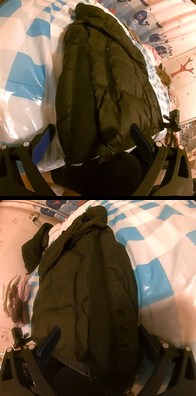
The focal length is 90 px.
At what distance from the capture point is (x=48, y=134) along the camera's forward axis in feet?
0.27

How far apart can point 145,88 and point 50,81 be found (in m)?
0.29

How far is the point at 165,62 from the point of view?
144.5 cm

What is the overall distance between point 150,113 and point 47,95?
0.28 meters

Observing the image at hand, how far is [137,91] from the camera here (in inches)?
8.51

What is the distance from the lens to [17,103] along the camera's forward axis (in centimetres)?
7.0

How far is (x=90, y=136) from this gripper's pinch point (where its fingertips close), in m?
0.03

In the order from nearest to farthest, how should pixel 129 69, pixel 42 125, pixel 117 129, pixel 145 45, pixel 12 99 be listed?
pixel 12 99
pixel 42 125
pixel 117 129
pixel 129 69
pixel 145 45

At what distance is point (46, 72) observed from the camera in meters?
0.10

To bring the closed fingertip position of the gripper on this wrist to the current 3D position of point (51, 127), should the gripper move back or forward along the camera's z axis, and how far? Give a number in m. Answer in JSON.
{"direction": "back", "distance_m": 0.041}

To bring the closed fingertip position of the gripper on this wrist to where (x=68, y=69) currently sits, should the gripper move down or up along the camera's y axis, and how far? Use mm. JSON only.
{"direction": "up", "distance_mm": 70}

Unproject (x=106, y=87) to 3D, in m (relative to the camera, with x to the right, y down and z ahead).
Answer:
(0.014, -0.016, 0.151)

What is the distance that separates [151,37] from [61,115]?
149.7cm

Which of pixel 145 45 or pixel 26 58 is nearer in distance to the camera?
pixel 26 58

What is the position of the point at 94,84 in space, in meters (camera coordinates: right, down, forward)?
(-0.004, -0.020, 0.135)

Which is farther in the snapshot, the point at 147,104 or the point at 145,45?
the point at 145,45

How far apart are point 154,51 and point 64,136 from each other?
1.75 metres

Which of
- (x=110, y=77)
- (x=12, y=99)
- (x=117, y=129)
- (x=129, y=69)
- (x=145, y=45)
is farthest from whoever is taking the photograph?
(x=145, y=45)

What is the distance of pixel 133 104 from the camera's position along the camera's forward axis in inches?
6.75

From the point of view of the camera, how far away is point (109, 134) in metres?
0.12

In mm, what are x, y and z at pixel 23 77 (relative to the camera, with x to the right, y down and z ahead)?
(-82, -24, 78)

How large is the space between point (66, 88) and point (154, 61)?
1.59 metres

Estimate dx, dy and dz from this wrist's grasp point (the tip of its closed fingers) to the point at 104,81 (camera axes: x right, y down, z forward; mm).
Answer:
(20, -62, 22)

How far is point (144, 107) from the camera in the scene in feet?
0.71

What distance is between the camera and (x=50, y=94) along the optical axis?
4.19 inches
